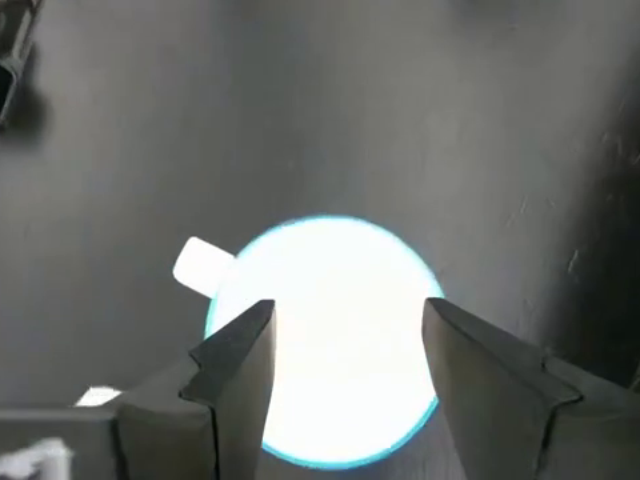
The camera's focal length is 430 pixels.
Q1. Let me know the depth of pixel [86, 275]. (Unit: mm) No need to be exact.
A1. 280

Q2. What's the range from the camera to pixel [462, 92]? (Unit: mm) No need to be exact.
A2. 282

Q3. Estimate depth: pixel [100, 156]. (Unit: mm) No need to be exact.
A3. 302

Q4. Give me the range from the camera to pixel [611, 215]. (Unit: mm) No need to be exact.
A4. 253

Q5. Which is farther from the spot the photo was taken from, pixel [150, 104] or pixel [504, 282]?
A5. pixel [150, 104]

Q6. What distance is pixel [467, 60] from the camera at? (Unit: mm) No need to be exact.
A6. 287

